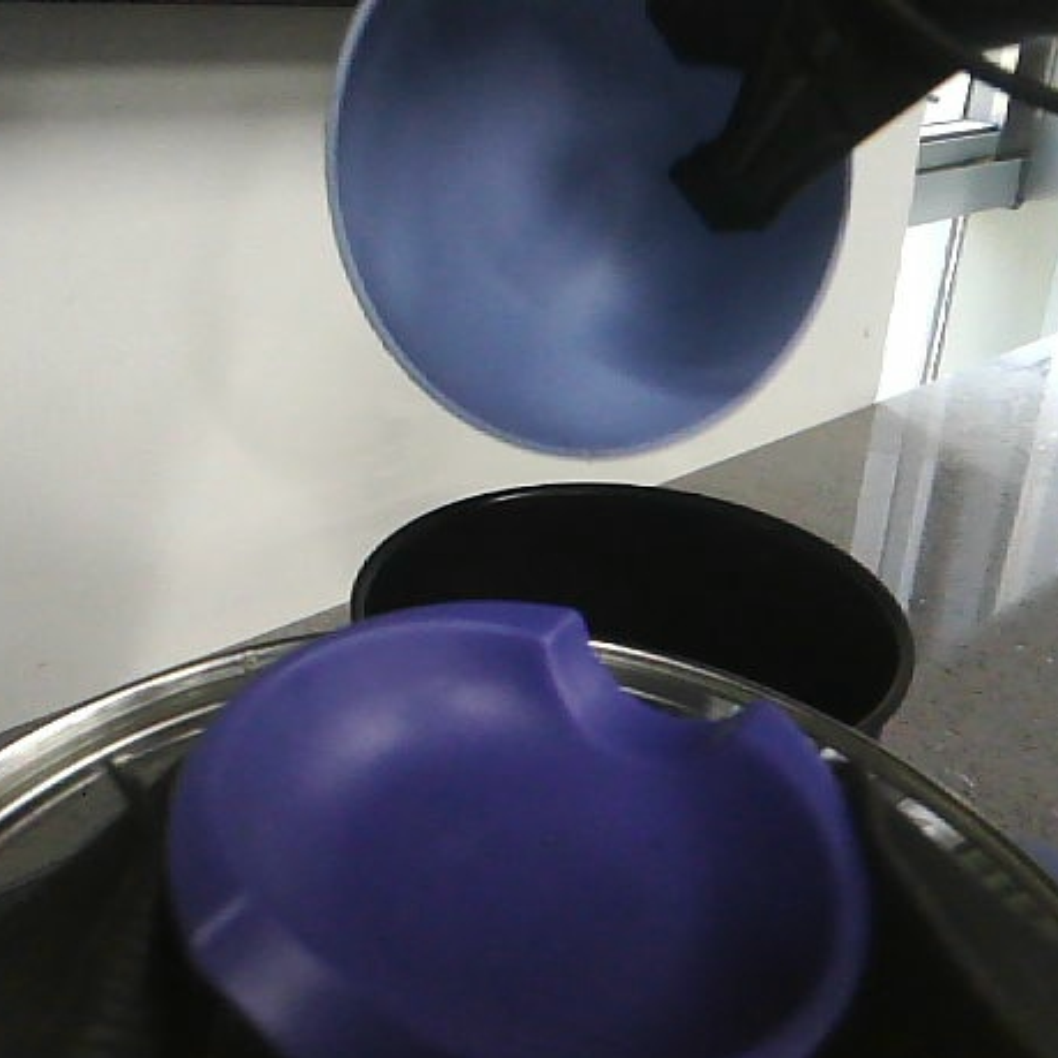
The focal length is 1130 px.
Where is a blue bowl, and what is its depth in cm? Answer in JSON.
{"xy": [533, 270], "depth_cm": 35.4}
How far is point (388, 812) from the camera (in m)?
0.100
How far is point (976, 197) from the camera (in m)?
1.545
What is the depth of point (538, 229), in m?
0.353
